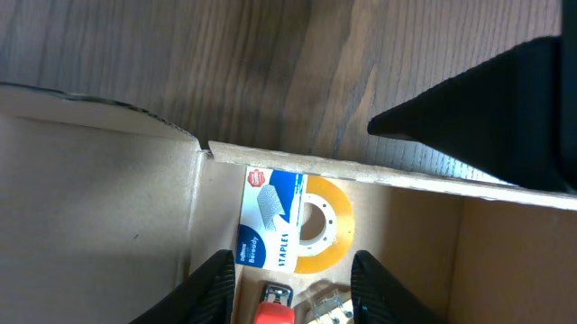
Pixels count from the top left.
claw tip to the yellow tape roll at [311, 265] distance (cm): 7
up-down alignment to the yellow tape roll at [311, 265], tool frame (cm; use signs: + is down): 5
